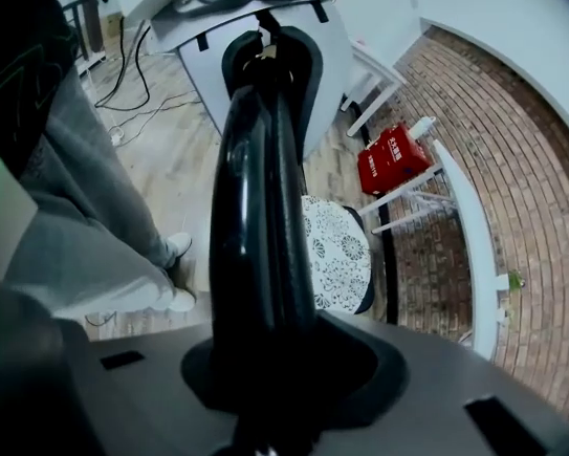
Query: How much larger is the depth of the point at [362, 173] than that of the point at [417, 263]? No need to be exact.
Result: 40 cm
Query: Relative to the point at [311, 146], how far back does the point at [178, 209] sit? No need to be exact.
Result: 62 cm
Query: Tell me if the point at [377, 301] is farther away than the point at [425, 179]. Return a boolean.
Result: True
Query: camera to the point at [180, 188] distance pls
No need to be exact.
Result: 76 cm
